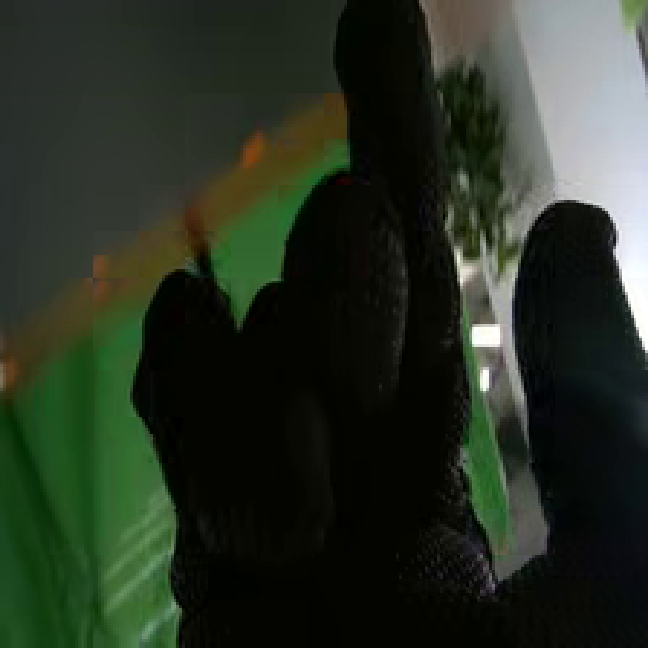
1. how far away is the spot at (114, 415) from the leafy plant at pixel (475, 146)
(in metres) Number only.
2.32
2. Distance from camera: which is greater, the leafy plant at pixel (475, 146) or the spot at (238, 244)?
leafy plant at pixel (475, 146)
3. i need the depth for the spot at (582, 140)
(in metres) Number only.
2.03
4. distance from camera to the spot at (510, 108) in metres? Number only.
2.21
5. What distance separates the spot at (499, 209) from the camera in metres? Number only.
2.33
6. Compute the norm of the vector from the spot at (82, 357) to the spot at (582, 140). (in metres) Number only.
2.71
